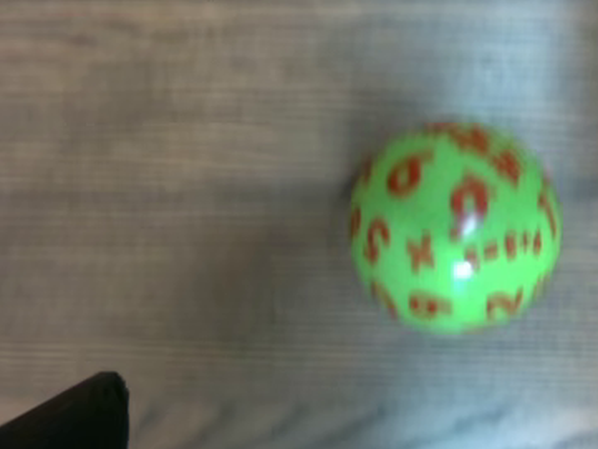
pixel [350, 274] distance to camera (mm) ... 209
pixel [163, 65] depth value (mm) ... 211
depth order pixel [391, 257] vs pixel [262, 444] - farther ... pixel [262, 444]
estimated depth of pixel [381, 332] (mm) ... 210
